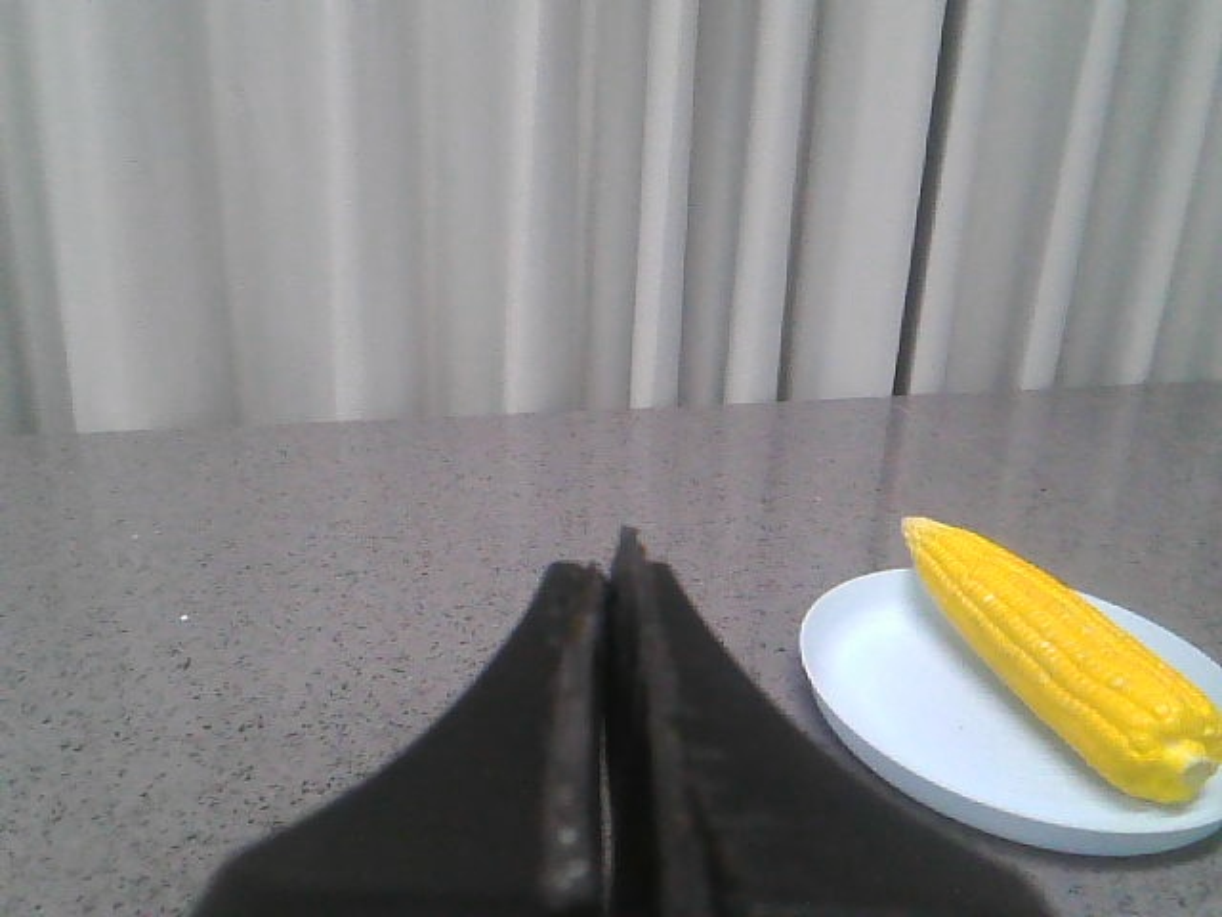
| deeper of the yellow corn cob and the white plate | the white plate |
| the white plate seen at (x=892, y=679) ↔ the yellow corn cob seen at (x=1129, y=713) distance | 10.1cm |
